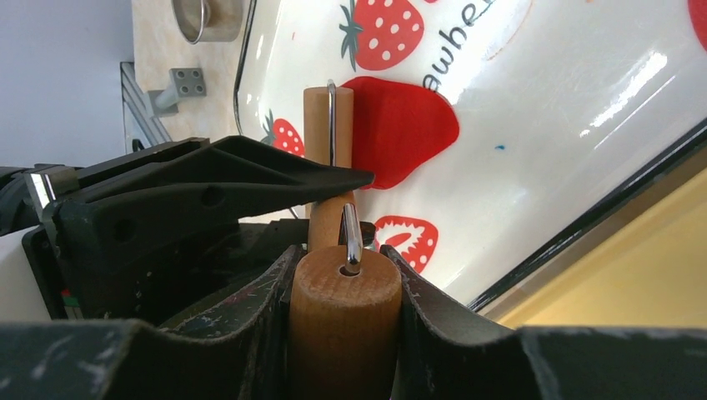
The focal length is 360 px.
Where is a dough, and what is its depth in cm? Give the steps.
Position in the image: (404, 125)
Endpoints: (397, 81), (410, 173)
Span in the image = sqrt((410 - 397)**2 + (173 - 81)**2) = 93 px
Physical span ~ 5.4 cm
Depth = focal length * physical span / span in the image = 360 * 5.4 / 93 = 20.9 cm
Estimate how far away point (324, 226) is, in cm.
16.3
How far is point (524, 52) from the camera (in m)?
0.16
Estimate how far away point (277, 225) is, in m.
0.20
